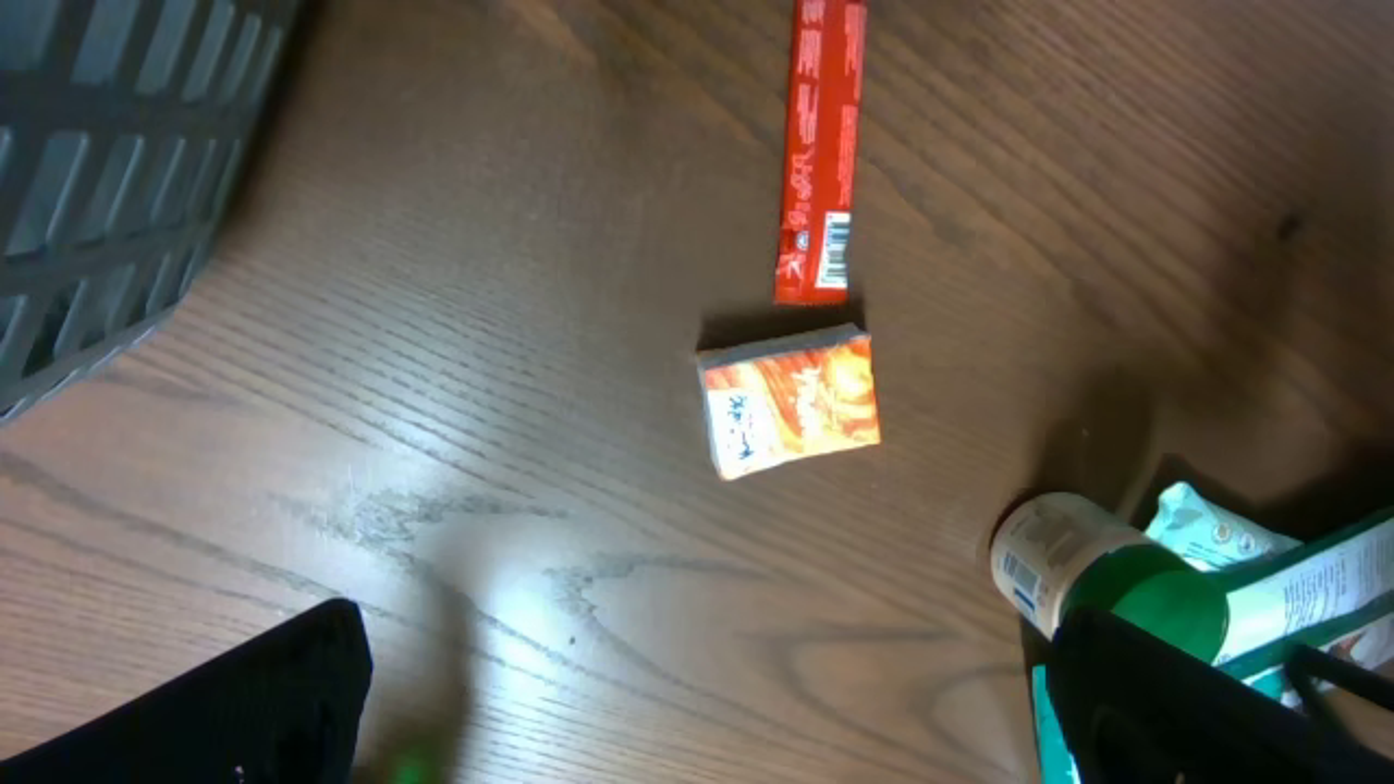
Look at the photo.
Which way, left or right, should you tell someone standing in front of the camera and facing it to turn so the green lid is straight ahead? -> left
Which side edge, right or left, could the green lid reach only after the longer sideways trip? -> left
